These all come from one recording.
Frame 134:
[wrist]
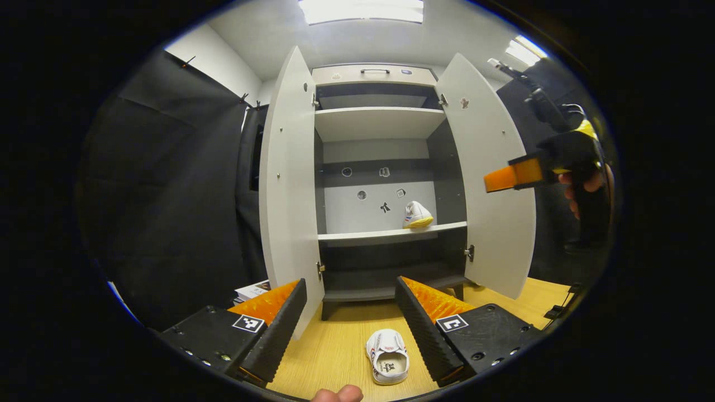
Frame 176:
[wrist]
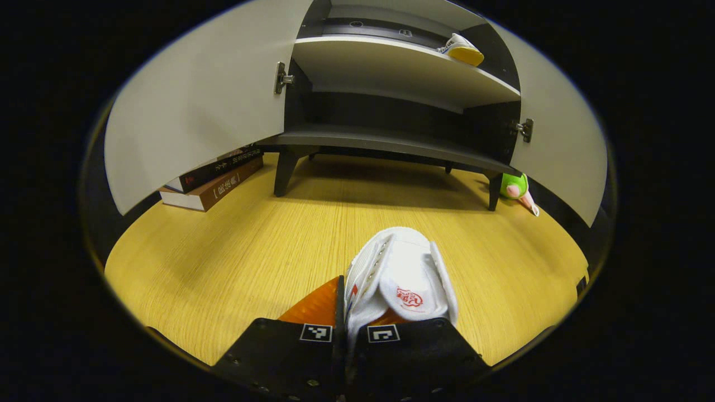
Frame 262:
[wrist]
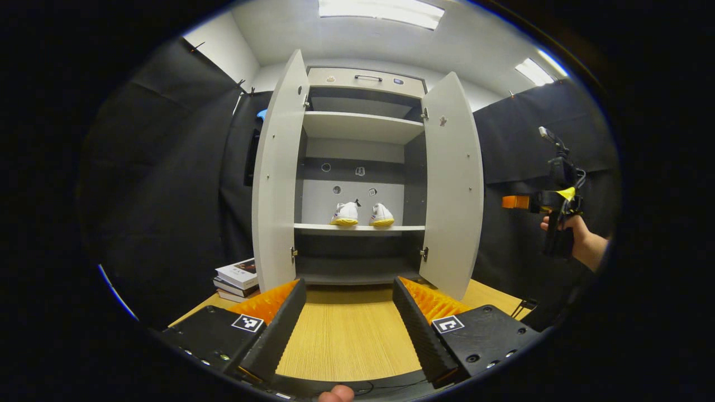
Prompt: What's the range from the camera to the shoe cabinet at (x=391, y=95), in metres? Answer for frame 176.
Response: 0.38

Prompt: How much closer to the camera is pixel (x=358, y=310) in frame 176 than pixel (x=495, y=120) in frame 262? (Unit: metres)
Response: 0.67

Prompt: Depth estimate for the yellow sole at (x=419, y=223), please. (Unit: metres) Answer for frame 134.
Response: 0.43

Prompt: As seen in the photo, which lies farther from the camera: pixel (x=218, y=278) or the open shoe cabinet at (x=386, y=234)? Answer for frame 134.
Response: pixel (x=218, y=278)

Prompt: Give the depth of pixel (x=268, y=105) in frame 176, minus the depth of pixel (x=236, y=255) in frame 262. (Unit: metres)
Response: -0.66

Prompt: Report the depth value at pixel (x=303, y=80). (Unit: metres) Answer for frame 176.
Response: 0.27

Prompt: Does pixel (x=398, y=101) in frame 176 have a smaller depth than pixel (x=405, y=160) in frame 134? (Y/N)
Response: Y

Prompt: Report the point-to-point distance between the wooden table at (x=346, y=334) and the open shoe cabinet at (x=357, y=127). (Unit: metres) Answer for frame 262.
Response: 0.79

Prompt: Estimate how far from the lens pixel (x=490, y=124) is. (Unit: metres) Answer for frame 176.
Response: 0.30

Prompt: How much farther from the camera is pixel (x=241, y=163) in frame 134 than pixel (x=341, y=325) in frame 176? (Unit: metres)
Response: 0.75

